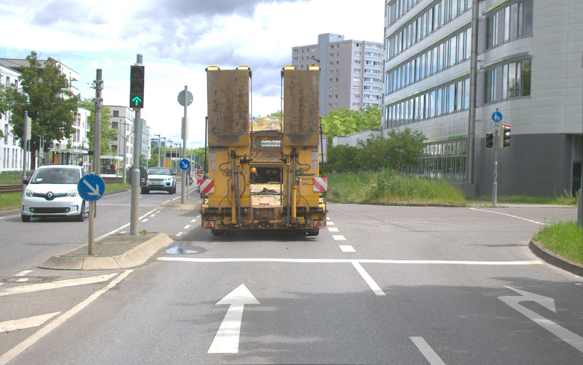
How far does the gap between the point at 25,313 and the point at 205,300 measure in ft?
6.97

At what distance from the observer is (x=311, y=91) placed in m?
20.3

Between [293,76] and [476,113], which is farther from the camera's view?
[476,113]

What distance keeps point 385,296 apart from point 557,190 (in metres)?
44.0

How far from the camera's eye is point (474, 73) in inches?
2667

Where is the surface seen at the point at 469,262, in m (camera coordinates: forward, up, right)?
(17.00, -1.35, 2.95)

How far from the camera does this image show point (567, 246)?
1749 cm

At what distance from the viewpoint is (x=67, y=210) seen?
28226 mm

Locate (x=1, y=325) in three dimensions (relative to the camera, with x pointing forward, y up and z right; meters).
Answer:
(9.90, -1.39, -2.74)

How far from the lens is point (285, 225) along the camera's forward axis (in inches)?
806

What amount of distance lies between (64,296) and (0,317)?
1611 millimetres

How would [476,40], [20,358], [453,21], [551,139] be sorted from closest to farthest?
[20,358] → [551,139] → [476,40] → [453,21]

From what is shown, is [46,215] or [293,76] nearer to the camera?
[293,76]

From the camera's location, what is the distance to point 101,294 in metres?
12.4

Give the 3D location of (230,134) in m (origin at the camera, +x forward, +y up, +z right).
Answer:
(20.30, 0.85, -1.16)

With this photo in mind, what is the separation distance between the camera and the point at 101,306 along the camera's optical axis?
36.8 ft

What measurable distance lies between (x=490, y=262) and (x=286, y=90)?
550cm

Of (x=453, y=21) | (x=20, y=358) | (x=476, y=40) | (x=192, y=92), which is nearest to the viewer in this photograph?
(x=20, y=358)

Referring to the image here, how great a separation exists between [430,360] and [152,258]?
863cm

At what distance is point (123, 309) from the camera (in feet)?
36.4

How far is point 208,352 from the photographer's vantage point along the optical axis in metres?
8.63

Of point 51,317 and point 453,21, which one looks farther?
point 453,21

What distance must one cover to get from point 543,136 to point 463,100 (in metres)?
16.7
